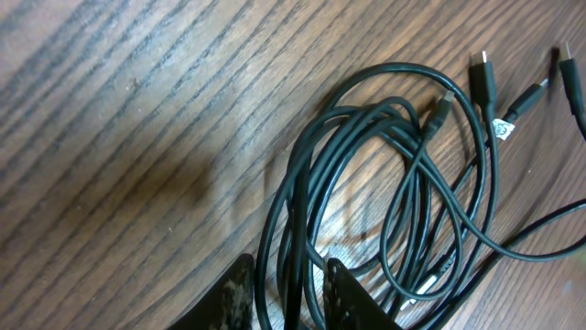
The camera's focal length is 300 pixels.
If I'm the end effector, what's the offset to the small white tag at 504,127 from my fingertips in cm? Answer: Right 13.5 centimeters, up 1.1 centimeters, forward 11.0 centimeters
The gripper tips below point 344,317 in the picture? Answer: No
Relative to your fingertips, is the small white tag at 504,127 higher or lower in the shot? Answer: Higher
